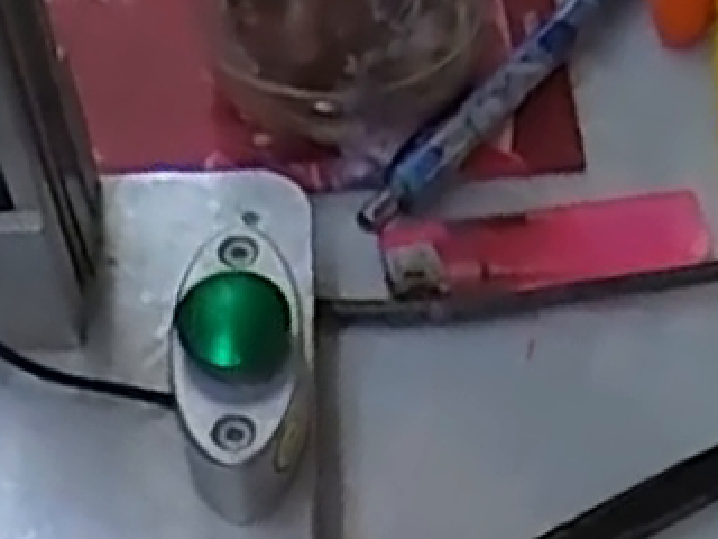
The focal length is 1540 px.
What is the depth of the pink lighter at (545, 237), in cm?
37.4
